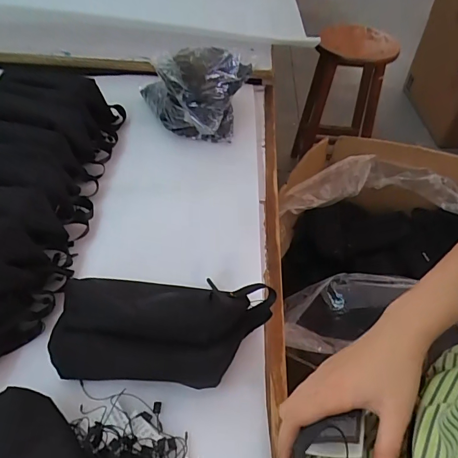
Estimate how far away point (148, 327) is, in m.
0.372
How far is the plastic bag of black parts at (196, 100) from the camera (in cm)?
64.5
